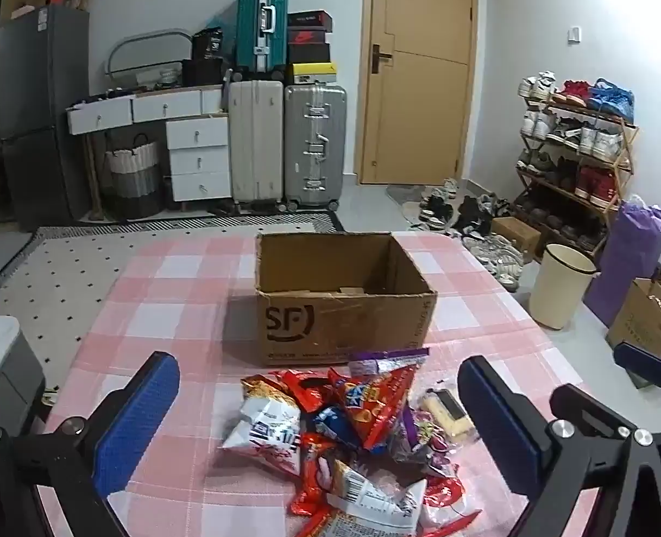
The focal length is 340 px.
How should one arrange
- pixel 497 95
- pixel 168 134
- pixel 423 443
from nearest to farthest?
pixel 423 443, pixel 168 134, pixel 497 95

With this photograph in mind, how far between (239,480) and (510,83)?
2.730 meters

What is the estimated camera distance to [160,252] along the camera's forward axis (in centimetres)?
62.3

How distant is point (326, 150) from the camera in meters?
1.849

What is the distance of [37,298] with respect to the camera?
1.086 metres

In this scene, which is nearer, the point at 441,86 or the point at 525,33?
the point at 525,33

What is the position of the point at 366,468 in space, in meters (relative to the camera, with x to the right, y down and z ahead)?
(0.036, 0.192, 0.279)

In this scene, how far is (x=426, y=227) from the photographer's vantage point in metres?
1.911

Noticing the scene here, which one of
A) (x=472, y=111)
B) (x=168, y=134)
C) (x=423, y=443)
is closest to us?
(x=423, y=443)

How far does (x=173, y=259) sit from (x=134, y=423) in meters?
0.593

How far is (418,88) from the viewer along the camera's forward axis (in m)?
2.260

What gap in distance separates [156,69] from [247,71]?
2.355 feet

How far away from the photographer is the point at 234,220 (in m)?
1.848

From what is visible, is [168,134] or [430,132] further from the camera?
[430,132]

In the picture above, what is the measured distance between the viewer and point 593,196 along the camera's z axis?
1211 millimetres

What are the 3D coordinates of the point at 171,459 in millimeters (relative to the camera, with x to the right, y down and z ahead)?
(-158, 195, 272)

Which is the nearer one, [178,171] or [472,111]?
[178,171]

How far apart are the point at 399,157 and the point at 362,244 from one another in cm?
225.9

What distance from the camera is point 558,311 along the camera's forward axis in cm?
114.0

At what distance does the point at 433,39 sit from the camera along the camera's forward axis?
205.8 cm

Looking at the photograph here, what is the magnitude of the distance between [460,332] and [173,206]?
6.454 feet

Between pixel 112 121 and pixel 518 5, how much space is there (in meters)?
2.859

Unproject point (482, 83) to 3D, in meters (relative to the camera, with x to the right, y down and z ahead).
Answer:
(1.290, -1.525, 2.279)
